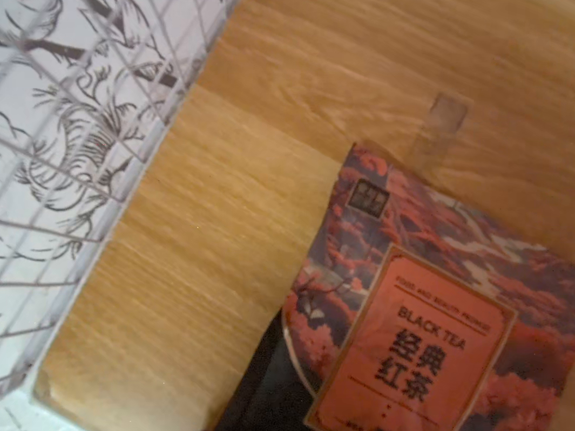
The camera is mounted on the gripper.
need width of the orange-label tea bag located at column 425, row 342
3.7 centimeters
